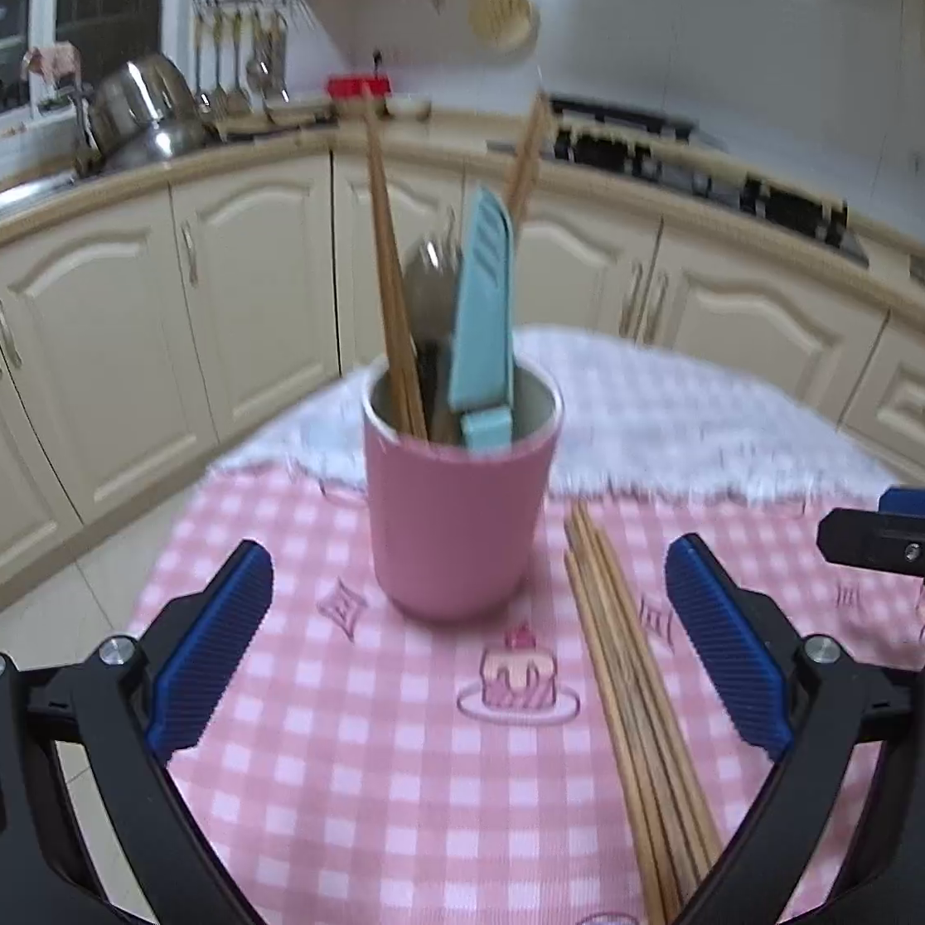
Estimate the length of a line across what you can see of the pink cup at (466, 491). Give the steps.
Real size ~ 7.2 cm
Opposite edges: (367, 489), (545, 493)
Size in the image = sqrt((545 - 367)**2 + (493 - 489)**2) = 178 px
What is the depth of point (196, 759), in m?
0.154
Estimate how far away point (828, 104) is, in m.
0.844
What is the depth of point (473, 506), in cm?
18.4
